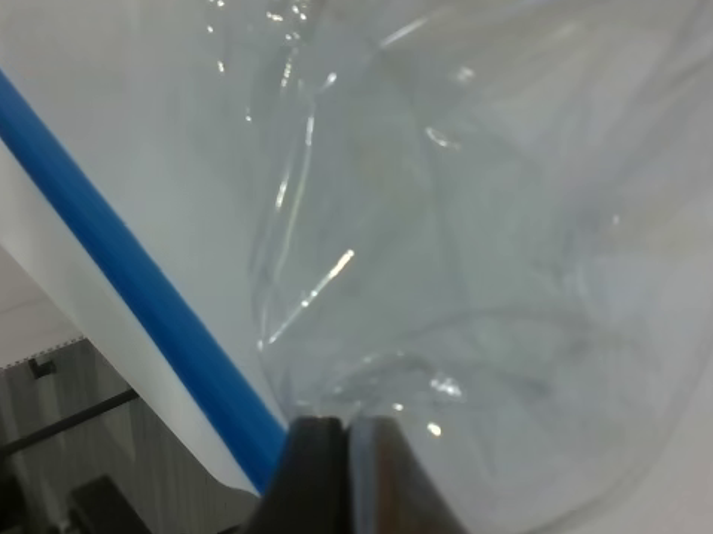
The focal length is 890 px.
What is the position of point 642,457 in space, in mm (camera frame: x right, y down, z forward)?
(63, 42, 205)

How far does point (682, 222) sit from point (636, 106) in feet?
0.082

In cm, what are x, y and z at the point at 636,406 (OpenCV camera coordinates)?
(6.2, 3.1, 20.5)

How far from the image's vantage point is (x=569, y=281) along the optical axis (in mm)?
210

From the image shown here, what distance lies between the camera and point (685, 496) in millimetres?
200

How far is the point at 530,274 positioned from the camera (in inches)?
8.57

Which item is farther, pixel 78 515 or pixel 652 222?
pixel 78 515

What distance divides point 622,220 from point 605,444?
0.055m

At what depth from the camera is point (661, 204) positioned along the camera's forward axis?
7.33 inches

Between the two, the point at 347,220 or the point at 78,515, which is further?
the point at 78,515

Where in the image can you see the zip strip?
(61, 197)

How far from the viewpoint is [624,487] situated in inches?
8.28

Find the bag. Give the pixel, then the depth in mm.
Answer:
(491, 234), 224 mm

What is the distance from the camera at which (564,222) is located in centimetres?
20.5

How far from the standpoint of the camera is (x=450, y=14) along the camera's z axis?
0.720 feet

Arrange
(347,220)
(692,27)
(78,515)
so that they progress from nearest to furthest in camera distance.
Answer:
(692,27) → (347,220) → (78,515)

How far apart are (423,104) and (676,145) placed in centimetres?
7.1

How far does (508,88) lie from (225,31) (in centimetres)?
13.0

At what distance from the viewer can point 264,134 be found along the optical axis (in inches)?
11.69
